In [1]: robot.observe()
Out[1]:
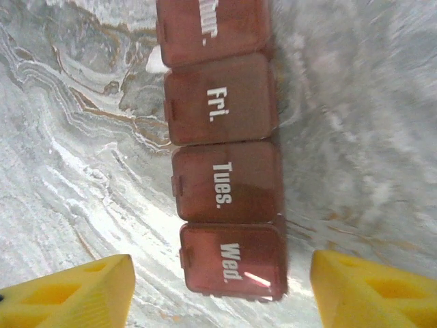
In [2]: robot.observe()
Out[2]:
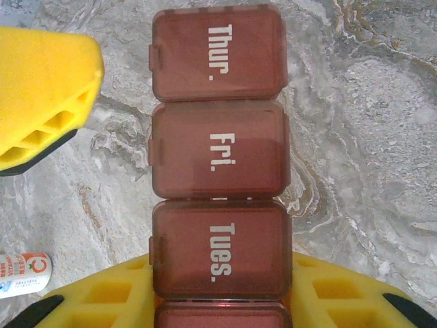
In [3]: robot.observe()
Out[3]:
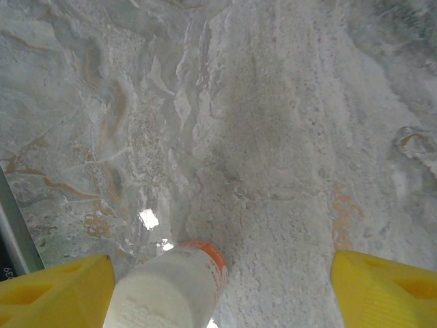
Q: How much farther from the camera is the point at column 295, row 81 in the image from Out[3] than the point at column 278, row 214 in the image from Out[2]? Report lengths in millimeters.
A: 119 mm
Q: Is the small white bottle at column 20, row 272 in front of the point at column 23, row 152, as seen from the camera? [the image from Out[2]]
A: no
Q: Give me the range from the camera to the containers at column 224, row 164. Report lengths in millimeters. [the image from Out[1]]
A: about 93 mm
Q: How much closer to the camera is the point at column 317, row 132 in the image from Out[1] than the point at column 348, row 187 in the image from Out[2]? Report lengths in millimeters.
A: 88 mm
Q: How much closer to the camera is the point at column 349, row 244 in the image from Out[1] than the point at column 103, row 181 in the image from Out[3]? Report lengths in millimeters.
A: 103 mm
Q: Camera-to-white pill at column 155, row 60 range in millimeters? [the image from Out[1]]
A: about 123 mm
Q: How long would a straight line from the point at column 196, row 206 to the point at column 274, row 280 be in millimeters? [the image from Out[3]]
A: about 73 mm
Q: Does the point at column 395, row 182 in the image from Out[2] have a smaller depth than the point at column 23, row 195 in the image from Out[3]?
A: yes
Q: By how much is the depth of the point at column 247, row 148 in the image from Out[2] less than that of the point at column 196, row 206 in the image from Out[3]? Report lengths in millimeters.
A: 116 mm
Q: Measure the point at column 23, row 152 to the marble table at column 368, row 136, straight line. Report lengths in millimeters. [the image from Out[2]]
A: about 207 mm
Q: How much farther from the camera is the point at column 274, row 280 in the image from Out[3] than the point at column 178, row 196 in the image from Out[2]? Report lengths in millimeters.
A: 99 mm
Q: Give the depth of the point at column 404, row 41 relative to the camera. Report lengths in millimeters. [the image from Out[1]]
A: about 90 mm
